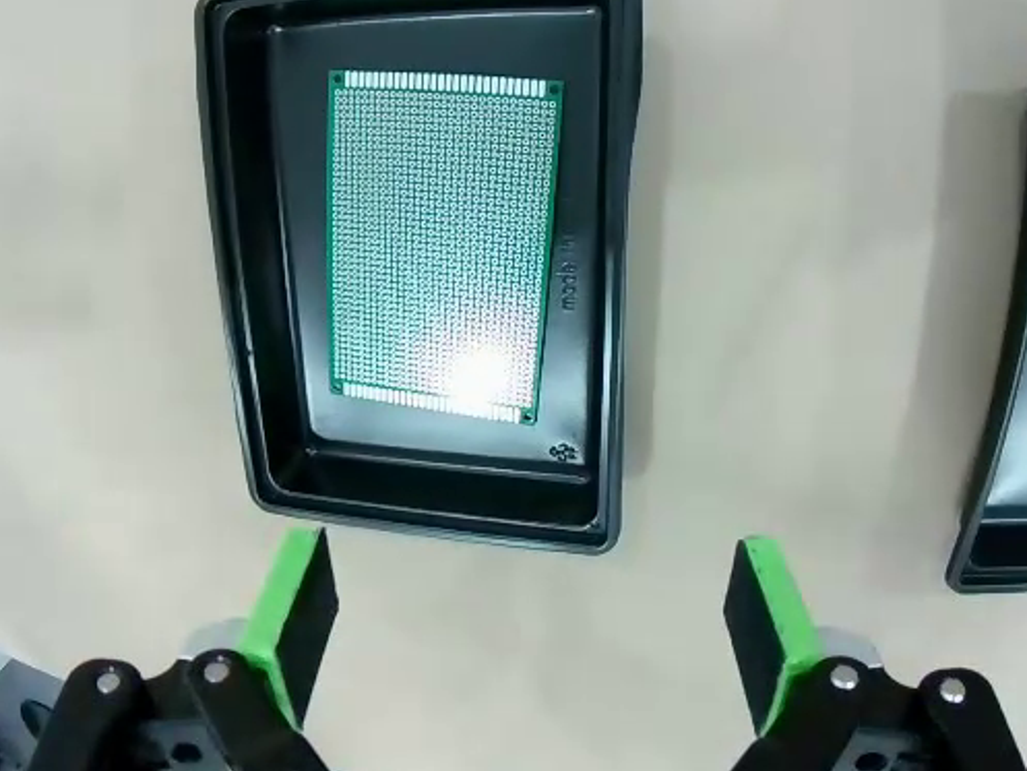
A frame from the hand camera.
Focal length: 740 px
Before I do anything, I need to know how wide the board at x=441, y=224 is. 80 millimeters.
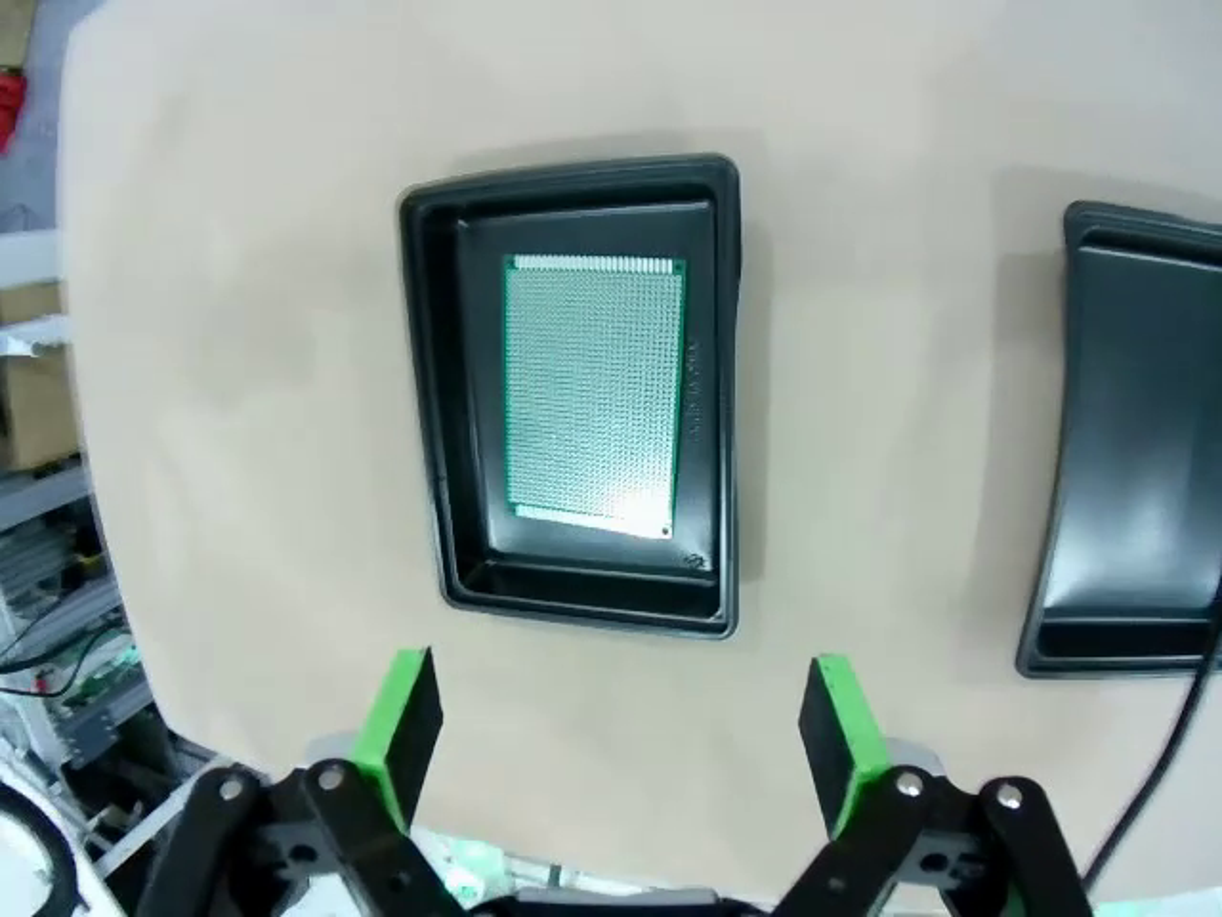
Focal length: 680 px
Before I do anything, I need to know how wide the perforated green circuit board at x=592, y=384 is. 78 millimeters.
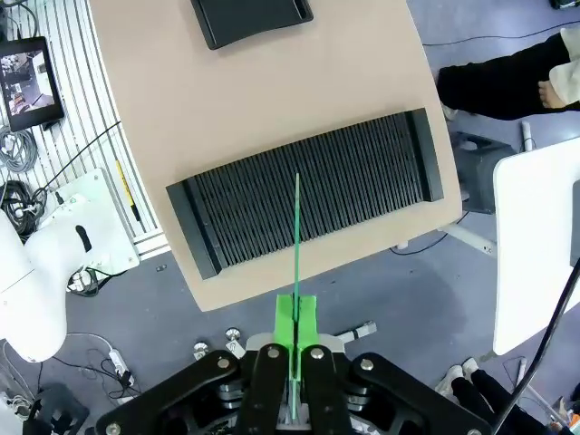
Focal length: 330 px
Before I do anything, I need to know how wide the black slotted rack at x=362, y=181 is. 177 millimeters.
